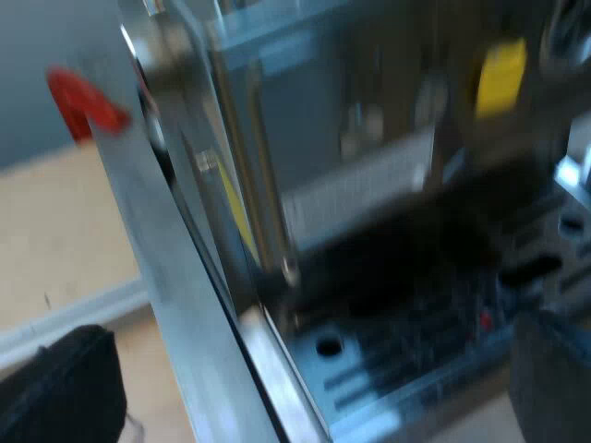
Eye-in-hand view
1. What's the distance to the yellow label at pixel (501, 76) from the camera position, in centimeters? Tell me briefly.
The z-distance from the camera to the yellow label at pixel (501, 76) is 23.3 cm.
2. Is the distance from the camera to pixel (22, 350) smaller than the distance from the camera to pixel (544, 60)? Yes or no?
No
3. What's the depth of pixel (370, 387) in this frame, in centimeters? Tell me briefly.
The z-distance from the camera to pixel (370, 387) is 38.1 cm.
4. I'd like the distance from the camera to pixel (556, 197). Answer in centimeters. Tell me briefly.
Pixel (556, 197) sits 46.8 cm from the camera.
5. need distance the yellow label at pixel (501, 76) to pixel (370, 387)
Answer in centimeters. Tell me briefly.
The estimated distance from pixel (370, 387) to the yellow label at pixel (501, 76) is 22.8 cm.
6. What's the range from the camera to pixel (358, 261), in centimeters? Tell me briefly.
The estimated depth of pixel (358, 261) from the camera is 44.6 cm.
